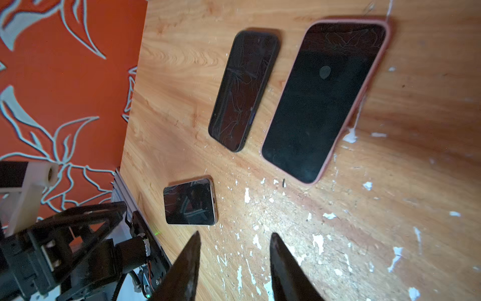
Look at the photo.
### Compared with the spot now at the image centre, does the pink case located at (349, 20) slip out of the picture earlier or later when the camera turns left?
earlier

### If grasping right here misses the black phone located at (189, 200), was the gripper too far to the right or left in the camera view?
right

